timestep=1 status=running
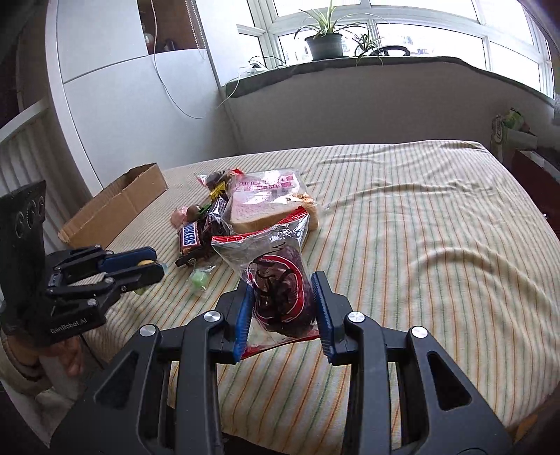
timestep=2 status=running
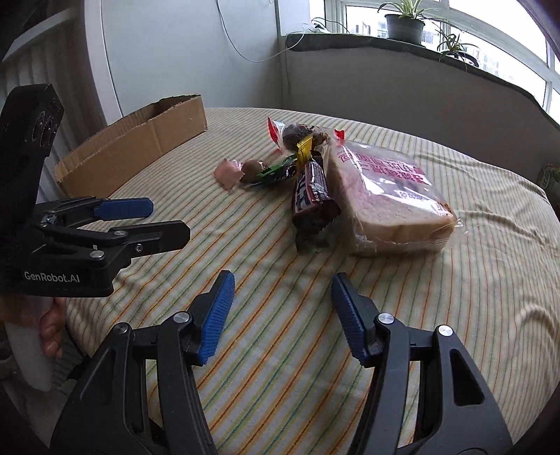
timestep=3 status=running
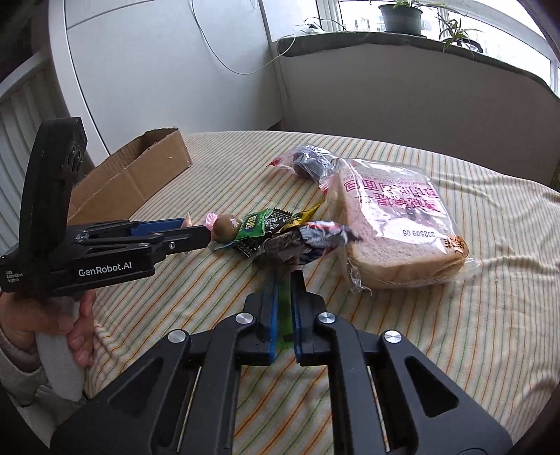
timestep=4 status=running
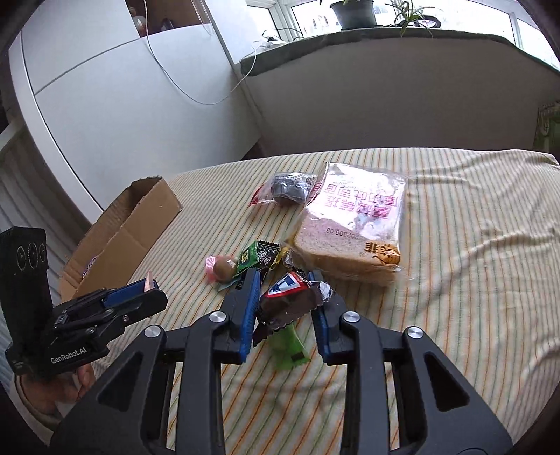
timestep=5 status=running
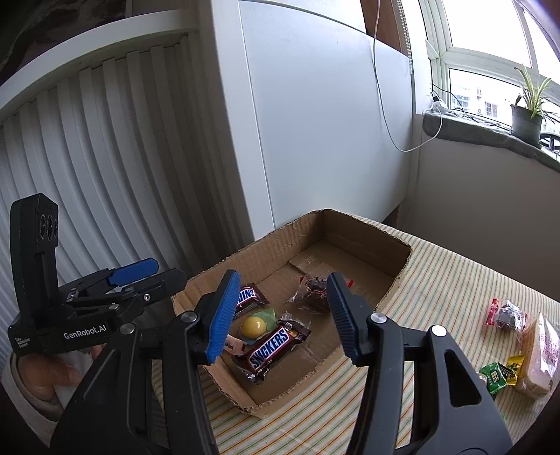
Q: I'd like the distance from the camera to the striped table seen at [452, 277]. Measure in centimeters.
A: 24.0 centimeters
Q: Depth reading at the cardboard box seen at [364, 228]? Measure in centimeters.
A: 28.4 centimeters
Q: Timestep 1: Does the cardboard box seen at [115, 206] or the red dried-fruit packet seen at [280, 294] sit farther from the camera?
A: The cardboard box
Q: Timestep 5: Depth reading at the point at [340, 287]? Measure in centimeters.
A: 9.8 centimeters
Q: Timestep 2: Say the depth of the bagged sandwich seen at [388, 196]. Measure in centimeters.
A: 12.1 centimeters
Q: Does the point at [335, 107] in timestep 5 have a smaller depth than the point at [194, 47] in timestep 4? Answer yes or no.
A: Yes
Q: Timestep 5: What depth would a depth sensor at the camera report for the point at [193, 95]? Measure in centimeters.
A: 24.3 centimeters
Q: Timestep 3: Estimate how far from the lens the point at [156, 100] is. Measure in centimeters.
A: 35.8 centimeters
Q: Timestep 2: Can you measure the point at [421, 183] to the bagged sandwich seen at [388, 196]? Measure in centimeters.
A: 3.9 centimeters
